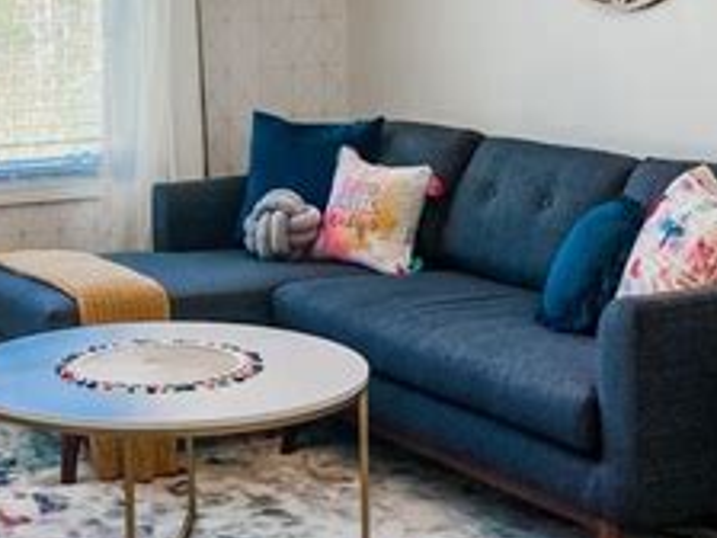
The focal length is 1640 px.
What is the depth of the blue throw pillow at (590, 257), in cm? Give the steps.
Edge pixels: (620, 195), (565, 334)
True size ≈ 35.0 cm
Size in the image = sqrt((620 - 565)^2 + (334 - 195)^2) = 149 px
Depth = focal length * true size / size in the image = 1640 * 35.0 / 149 = 385.2 cm
